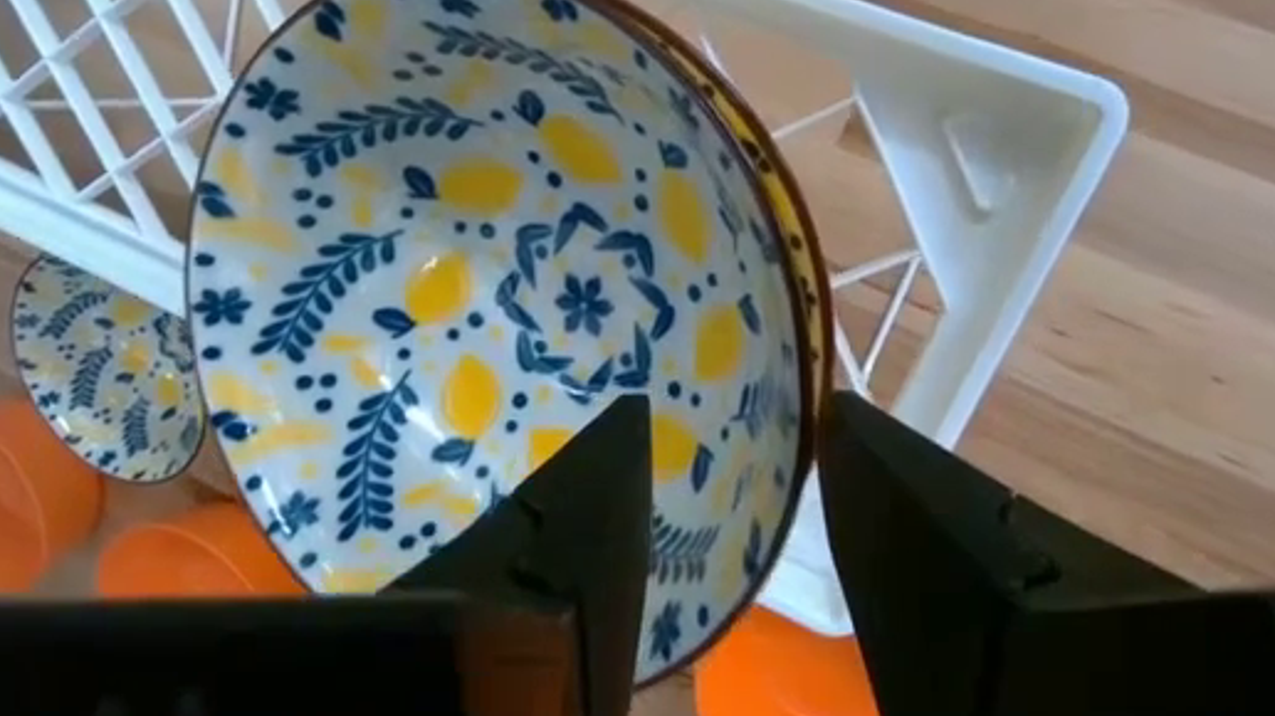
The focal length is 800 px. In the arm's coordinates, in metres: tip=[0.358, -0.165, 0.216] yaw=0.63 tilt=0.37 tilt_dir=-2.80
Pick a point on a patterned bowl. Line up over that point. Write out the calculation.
Patterned bowl: at (485, 258)
Where the gripper would land: (779, 380)
Offset right in the image ≈ -0.071 m
Offset up in the image ≈ 0.007 m
Image right, in the arm's axes = (cos(yaw), sin(yaw)) = (cos(0.63), sin(0.63)) = (0.808, 0.589)
Image up, in the arm's axes = (-sin(yaw), cos(yaw)) = (-0.589, 0.808)
Move = offset right × image right + offset up × image up = -0.071 × (0.808, 0.589) + 0.007 × (-0.589, 0.808) = (-0.061, -0.036) m
Goal = tip + move = (0.358, -0.165) + (-0.061, -0.036) = (0.297, -0.201) m
Length of the move = √((-0.061)² + (-0.036)²) = 0.071 m
Already lined up (within 0.02 m)? 0.071 ≥ 0.02, so no
